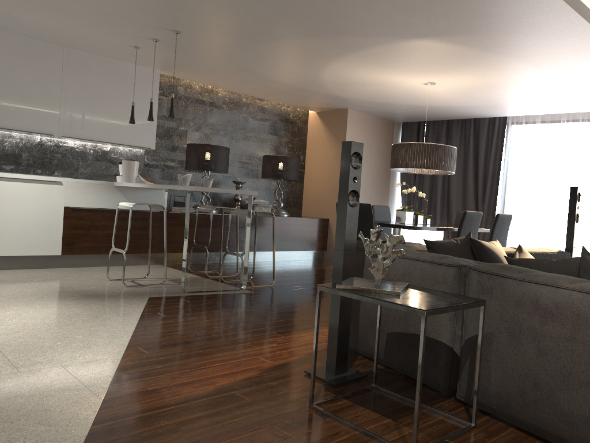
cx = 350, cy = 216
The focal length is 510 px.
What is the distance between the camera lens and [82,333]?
3.19 m

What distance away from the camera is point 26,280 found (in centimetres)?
480

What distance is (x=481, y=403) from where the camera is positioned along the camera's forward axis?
2.35 m

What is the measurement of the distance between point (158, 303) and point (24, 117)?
9.79 feet

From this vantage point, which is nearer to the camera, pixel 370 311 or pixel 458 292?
pixel 458 292

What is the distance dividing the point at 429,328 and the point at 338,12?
9.10 ft

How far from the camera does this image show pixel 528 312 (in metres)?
2.16

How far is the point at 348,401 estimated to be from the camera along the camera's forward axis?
241 cm

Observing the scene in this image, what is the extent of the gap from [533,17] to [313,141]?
5270 mm

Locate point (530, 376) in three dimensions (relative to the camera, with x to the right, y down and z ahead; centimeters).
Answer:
(74, 66, 210)

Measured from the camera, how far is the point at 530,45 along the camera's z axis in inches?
181

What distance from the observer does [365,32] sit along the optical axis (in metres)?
4.58

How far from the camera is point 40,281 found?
479 centimetres

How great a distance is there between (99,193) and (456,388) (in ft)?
15.9

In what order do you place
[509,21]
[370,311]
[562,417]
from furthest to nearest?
[509,21]
[370,311]
[562,417]

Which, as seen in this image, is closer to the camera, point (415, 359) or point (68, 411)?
point (68, 411)

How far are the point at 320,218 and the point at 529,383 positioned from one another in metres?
6.37

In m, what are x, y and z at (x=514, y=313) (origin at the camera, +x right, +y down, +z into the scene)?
(0.71, 0.42, 2.21)

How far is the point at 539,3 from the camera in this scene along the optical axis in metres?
3.70

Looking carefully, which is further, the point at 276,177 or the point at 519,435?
the point at 276,177

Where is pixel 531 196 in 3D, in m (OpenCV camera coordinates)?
(2.89, -0.31, 8.10)

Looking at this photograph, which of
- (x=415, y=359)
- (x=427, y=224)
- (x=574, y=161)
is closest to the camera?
(x=415, y=359)

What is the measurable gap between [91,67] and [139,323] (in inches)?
152
